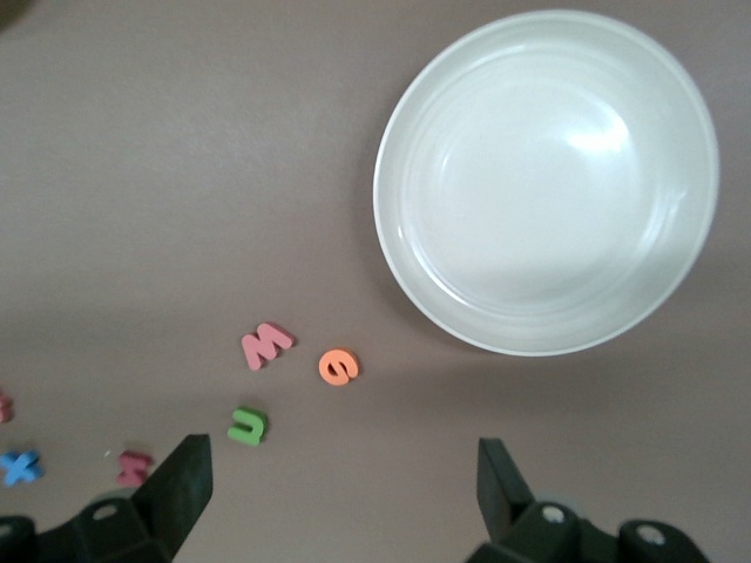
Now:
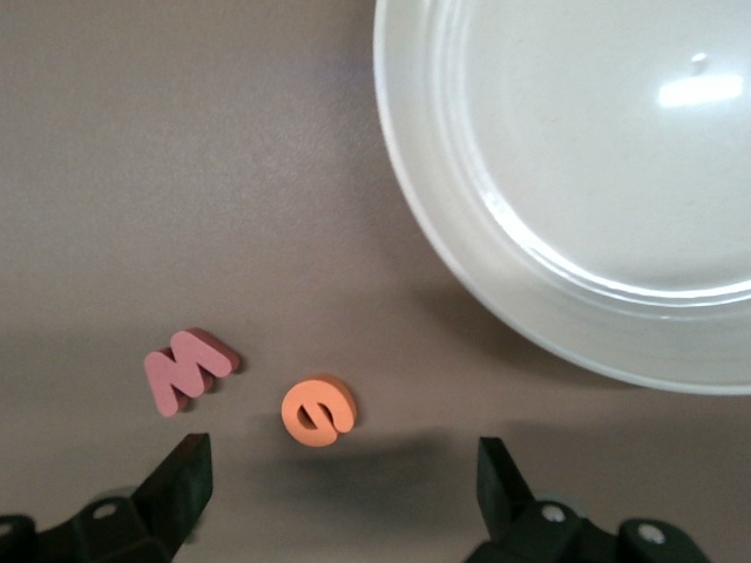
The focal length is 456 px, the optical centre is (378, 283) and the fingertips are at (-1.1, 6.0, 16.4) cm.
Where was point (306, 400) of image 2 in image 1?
[332, 360]
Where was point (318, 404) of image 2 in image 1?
[338, 363]
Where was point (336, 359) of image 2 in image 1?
[347, 338]
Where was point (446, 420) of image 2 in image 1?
[405, 370]
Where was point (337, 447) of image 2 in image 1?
[349, 385]
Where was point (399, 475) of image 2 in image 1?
[381, 399]
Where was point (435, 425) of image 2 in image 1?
[400, 373]
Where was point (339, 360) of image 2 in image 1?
[349, 338]
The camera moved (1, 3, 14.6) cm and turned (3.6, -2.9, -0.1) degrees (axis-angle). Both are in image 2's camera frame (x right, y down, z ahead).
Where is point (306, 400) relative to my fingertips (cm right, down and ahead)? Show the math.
In image 1: (332, 360)
Lens distortion: small
Corrected for the turn = (332, 360) rotated by (-3.6, 2.9, 0.1) degrees = (355, 389)
Shift in x = 355 − 306 = 49 px
Pixels from centre = 355 − 378 = -23 px
Depth = (focal length × move right − pixels from centre × move ahead) ÷ shift = (456 × 1 − (-23) × 14.6) ÷ 49 = (456 − (-335.8)) ÷ 49 = 791.8 ÷ 49 = 16.2 cm
Right of the camera = (x − centre x) × depth ÷ focal length = (306 − 378) × 16.2 ÷ 456 = -2.6 cm
Down from the camera = (y − centre y) × depth ÷ focal length = (400 − 283) × 16.2 ÷ 456 = 4.2 cm
Offset = (right, down, depth) − fingertips = (-2.6, 4.2, 16.2) − (-1.1, 6.0, 16.4) = (-1.5, -1.8, -0.2) cm
Would the fingertips close on that exact spot? no
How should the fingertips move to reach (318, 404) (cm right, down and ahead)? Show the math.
In image 1: (338, 363)
Lens distortion: small
Corrected for the turn = (338, 363) rotated by (-3.6, 2.9, 0.1) degrees = (361, 393)
Shift in x = 361 − 318 = 43 px
Pixels from centre = 361 − 378 = -17 px
Depth = (focal length × move right − pixels from centre × move ahead) ÷ shift = (456 × 1 − (-17) × 14.6) ÷ 43 = (456 − (-248.2)) ÷ 43 = 704.2 ÷ 43 = 16.4 cm
Right of the camera = (x − centre x) × depth ÷ focal length = (318 − 378) × 16.4 ÷ 456 = -2.2 cm
Down from the camera = (y − centre y) × depth ÷ focal length = (404 − 283) × 16.4 ÷ 456 = 4.4 cm
Offset = (right, down, depth) − fingertips = (-2.2, 4.4, 16.4) − (-1.1, 6.0, 16.4) = (-1.1, -1.6, 0.0) cm
Would the fingertips close on that exact spot? maybe
